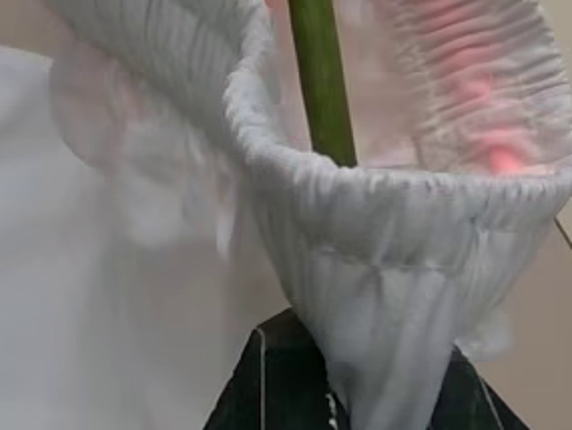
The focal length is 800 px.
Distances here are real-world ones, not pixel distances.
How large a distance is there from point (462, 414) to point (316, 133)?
46 millimetres

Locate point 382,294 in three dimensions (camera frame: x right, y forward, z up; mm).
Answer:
(8, 66, -7)

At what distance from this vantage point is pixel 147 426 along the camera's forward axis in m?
0.229

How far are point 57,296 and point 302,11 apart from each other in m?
0.167

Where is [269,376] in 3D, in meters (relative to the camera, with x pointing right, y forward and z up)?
(-0.001, 0.070, -0.015)

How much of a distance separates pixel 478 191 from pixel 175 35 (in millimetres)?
51

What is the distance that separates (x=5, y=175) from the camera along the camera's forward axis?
26.6 cm

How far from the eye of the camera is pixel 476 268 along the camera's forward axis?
0.068m

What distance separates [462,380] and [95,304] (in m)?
0.193

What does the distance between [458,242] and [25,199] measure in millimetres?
222

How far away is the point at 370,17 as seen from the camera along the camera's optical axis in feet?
0.409

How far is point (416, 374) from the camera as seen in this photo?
66mm

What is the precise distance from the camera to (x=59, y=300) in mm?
246

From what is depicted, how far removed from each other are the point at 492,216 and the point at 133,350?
0.192m

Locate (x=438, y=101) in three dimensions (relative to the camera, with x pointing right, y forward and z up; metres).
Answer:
(0.022, 0.118, 0.016)

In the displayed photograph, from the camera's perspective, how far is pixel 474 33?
0.387ft

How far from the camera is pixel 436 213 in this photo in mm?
63

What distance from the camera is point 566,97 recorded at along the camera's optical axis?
0.364 feet
